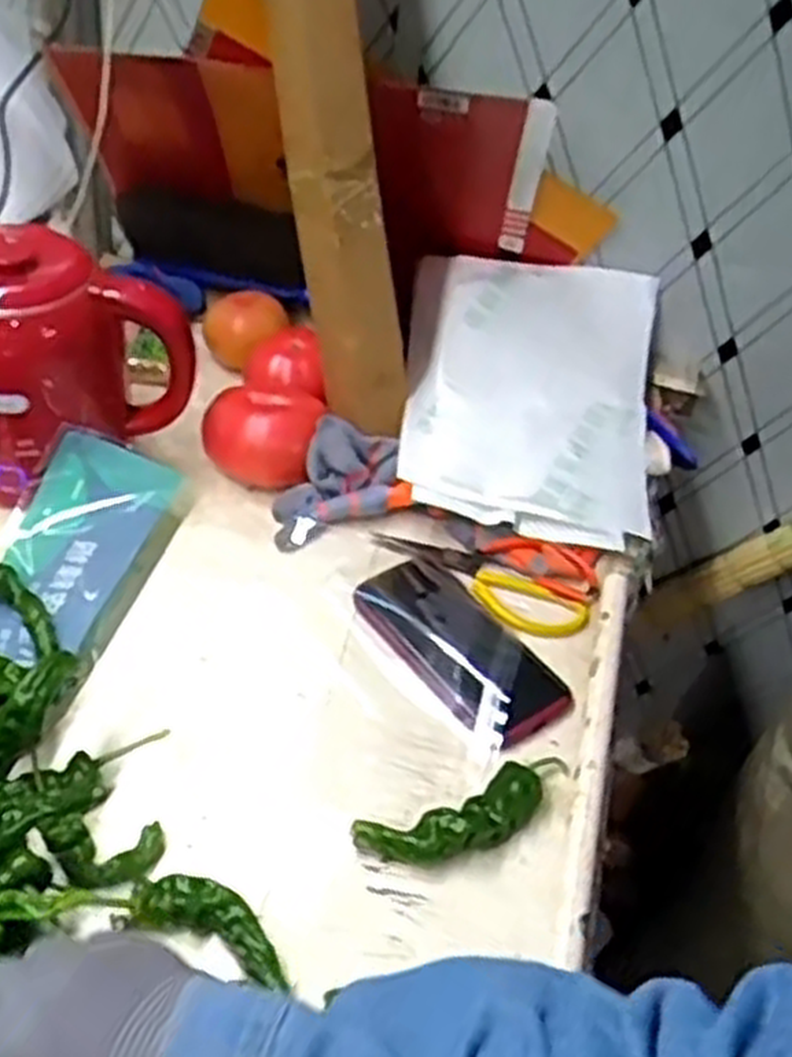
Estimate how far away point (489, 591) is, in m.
0.806
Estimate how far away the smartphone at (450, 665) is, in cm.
75.9
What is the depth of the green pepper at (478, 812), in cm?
64.5
